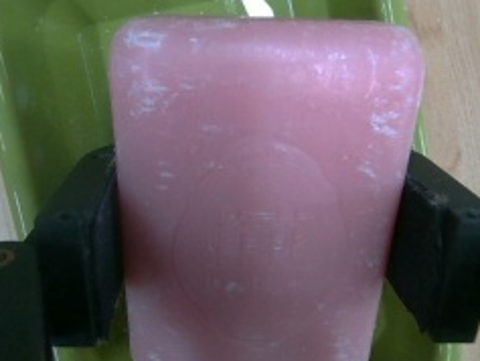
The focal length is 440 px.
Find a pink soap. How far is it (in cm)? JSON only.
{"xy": [264, 106], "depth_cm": 6.3}
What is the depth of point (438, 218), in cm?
6.8
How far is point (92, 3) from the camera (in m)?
0.106
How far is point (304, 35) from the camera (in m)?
0.062
